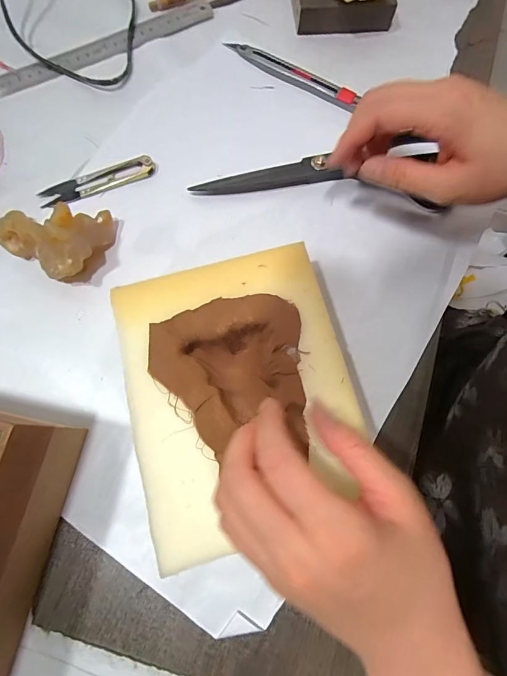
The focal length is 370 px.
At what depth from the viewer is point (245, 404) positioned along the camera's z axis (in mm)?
262

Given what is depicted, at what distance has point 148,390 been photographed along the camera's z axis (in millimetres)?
249

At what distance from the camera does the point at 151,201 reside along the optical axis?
0.328 m

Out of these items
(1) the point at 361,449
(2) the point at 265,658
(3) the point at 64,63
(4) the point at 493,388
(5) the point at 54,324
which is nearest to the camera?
(1) the point at 361,449

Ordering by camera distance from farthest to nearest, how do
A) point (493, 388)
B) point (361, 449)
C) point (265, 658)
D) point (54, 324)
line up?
1. point (54, 324)
2. point (265, 658)
3. point (493, 388)
4. point (361, 449)

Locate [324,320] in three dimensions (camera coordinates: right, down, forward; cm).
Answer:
(5.1, -1.2, 26.0)

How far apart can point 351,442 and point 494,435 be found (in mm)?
94

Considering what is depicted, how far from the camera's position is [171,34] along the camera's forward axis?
381 millimetres

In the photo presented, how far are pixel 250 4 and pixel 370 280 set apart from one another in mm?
340

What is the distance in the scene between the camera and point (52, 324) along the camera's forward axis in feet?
0.985

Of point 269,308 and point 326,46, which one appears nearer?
point 269,308

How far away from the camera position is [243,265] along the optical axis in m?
0.269

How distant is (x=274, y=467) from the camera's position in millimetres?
166

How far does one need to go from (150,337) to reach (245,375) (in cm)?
7.4

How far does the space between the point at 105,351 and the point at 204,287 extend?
10.3 cm

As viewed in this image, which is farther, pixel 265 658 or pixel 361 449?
pixel 265 658

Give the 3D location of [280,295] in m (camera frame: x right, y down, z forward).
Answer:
(0.019, -0.031, 0.265)

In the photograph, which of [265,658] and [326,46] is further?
[326,46]

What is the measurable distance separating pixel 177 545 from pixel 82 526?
0.085 metres

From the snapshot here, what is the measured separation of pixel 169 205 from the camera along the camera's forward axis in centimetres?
32.8

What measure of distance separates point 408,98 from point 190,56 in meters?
0.257

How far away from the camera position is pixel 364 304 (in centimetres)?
30.6

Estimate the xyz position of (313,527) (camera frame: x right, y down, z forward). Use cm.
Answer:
(2.5, 8.1, 15.6)
